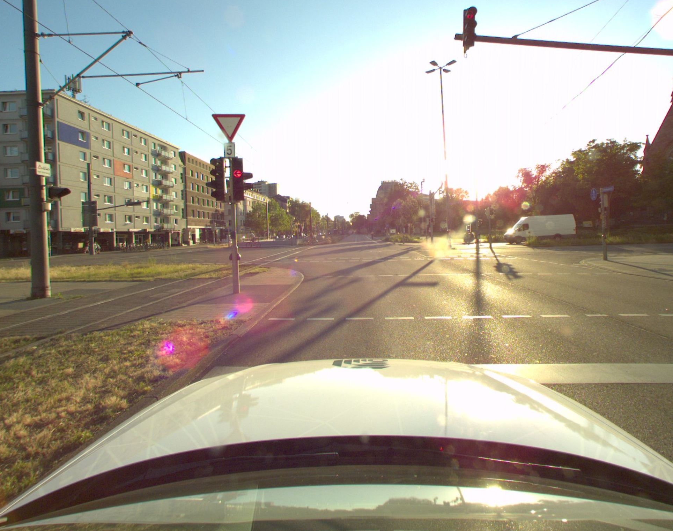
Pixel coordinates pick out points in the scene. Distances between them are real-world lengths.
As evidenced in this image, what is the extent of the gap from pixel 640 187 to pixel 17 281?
220ft

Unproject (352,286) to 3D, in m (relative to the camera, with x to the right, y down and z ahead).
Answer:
(0.47, 0.55, 9.57)

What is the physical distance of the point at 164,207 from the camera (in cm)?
6869

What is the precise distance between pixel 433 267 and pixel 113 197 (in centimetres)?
5710

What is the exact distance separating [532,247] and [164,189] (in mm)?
67300

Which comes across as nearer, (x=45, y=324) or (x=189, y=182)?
(x=45, y=324)

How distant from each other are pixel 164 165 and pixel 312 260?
62.6m

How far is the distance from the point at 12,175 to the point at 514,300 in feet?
205

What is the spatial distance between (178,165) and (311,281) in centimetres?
7308

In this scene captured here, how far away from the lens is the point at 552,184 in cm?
7546

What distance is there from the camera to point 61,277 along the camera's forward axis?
13.5 metres

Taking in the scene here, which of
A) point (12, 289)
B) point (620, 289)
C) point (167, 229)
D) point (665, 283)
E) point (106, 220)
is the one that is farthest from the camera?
point (167, 229)

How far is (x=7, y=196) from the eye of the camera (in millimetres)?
45501

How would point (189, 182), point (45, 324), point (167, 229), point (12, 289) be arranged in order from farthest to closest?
1. point (189, 182)
2. point (167, 229)
3. point (12, 289)
4. point (45, 324)

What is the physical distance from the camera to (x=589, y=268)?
42.1 ft

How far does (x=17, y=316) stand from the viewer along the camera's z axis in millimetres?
7602

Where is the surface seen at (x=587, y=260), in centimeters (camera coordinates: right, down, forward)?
(1248, -26, 1614)

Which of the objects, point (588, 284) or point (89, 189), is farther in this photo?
point (89, 189)

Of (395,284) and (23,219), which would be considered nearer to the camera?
(395,284)

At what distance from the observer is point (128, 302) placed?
8.59 meters

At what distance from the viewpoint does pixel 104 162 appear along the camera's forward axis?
52297 mm

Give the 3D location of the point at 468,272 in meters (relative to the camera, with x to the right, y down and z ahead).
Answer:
(4.85, 0.23, 12.21)

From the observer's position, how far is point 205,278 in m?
13.0
